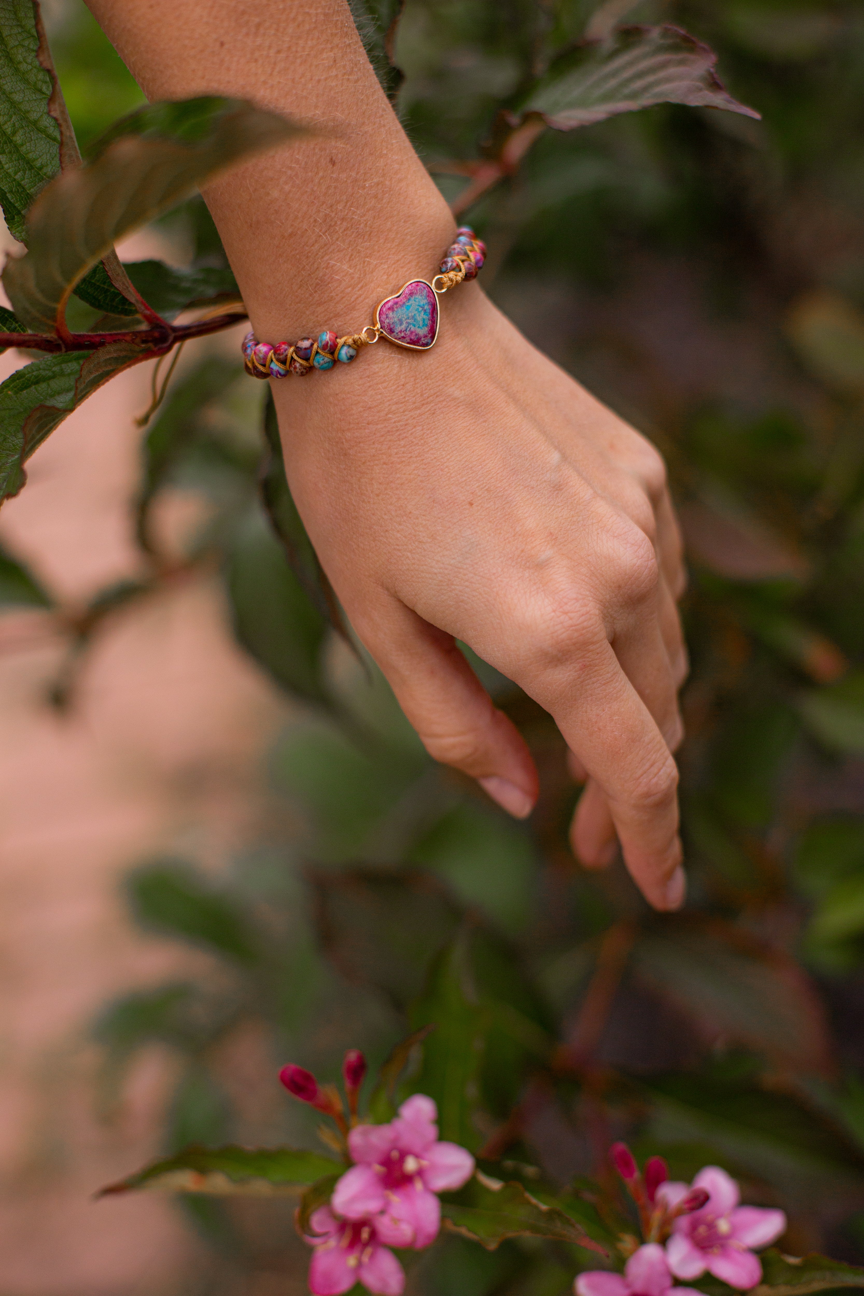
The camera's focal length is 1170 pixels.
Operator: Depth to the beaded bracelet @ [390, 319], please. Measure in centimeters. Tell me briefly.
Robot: The beaded bracelet @ [390, 319] sits 27.7 centimeters from the camera.
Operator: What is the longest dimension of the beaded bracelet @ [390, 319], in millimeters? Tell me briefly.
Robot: The estimate for the length of the beaded bracelet @ [390, 319] is 62 millimeters.
